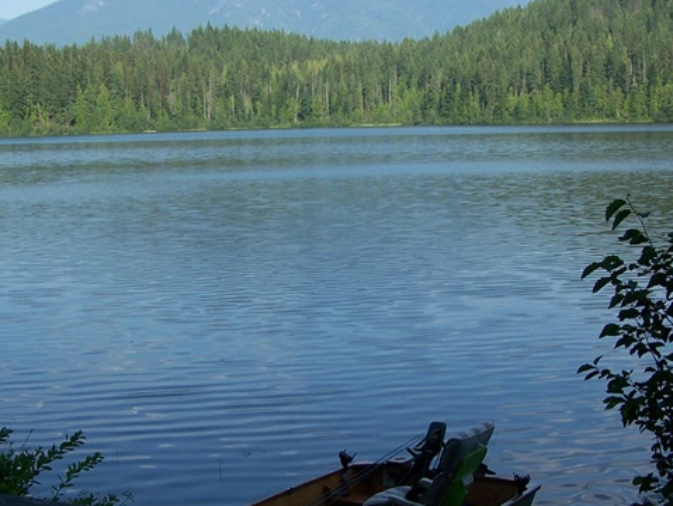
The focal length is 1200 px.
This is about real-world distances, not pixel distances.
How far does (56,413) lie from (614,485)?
285 inches

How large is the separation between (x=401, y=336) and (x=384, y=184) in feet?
131

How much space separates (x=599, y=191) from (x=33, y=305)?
3077 centimetres

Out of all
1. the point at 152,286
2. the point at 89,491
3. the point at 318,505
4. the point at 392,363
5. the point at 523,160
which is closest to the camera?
the point at 318,505

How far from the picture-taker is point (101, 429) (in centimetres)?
1481

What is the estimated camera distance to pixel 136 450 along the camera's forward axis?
1389cm

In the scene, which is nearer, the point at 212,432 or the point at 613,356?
the point at 212,432

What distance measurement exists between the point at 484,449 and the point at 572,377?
7.28 metres

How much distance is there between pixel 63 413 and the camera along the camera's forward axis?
50.8 feet

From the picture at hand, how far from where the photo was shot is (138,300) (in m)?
24.6

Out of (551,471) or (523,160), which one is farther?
(523,160)

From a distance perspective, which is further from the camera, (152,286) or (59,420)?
(152,286)

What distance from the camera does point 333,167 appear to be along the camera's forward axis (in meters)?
77.1

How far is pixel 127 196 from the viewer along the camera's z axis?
184 ft

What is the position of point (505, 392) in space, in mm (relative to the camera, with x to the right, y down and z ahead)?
(2282, 1892, 16145)

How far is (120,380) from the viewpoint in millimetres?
17216

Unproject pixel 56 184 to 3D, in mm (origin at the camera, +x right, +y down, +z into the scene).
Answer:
(-15533, -3780, 66509)

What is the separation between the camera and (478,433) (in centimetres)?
981

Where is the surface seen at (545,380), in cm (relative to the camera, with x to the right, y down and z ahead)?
(295, 179, 1680)

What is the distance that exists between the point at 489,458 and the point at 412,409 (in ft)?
6.76

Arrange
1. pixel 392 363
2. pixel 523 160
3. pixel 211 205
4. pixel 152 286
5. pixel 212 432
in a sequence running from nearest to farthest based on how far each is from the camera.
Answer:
pixel 212 432, pixel 392 363, pixel 152 286, pixel 211 205, pixel 523 160

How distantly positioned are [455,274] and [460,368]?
941 centimetres

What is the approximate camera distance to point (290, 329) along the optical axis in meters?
20.8
